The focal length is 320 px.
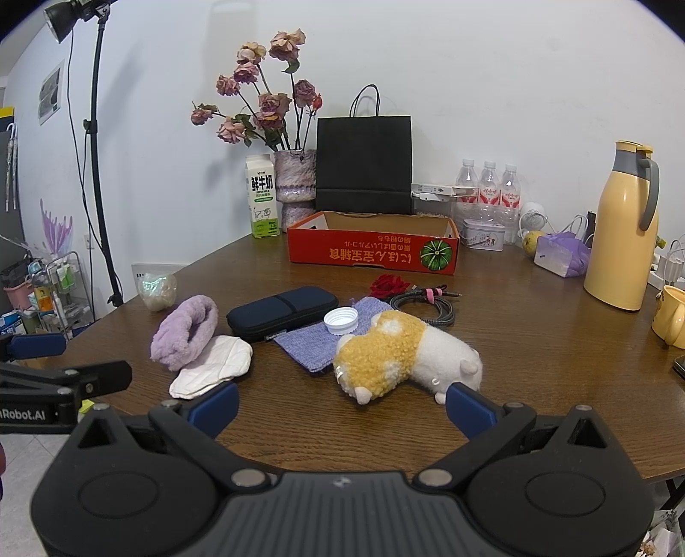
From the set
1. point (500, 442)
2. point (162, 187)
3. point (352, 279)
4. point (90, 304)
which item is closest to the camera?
point (500, 442)

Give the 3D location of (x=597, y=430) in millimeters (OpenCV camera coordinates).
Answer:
(70, 34, 62)

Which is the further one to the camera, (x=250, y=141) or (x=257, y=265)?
(x=250, y=141)

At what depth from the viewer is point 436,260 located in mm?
556

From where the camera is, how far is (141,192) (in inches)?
42.56

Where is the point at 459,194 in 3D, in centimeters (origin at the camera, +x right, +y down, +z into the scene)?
(28.1, -27.6, 70.2)

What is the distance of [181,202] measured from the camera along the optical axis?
3.465 feet

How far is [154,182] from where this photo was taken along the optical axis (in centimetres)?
104.7

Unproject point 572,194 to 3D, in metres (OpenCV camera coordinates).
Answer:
(0.675, -0.336, 0.717)

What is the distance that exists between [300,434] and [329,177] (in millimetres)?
709

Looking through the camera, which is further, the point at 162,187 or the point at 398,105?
the point at 162,187

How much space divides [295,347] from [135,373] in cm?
19.4

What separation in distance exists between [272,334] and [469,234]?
57.7 cm

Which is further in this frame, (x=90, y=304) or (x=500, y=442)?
(x=90, y=304)

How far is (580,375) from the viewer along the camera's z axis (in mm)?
284

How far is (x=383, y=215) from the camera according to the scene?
76.4 cm

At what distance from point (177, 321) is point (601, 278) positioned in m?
0.673

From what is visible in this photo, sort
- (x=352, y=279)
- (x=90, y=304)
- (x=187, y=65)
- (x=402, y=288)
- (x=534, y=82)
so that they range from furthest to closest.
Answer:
(x=90, y=304), (x=187, y=65), (x=534, y=82), (x=352, y=279), (x=402, y=288)

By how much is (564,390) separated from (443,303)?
20.9 centimetres

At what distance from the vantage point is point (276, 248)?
0.742m

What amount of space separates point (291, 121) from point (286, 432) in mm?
912

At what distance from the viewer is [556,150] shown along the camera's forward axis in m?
0.678

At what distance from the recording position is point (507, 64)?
609 mm
